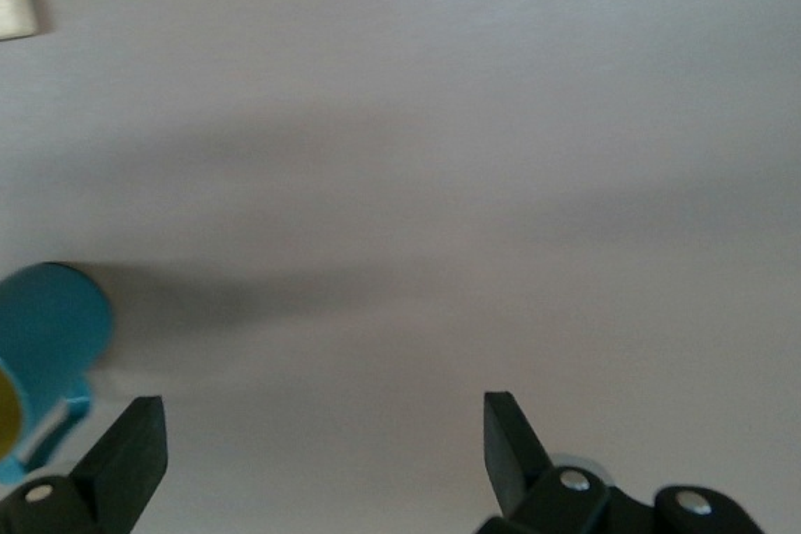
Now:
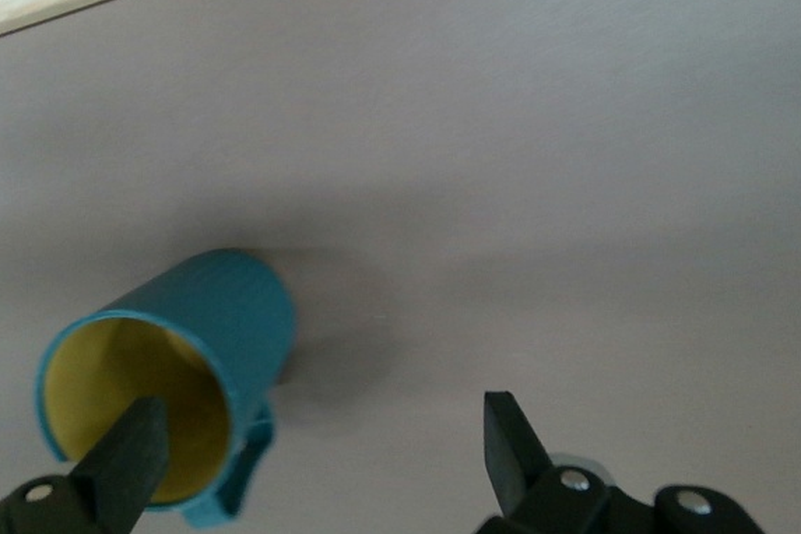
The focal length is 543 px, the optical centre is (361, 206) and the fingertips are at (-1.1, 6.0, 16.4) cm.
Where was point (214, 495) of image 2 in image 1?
[11, 460]
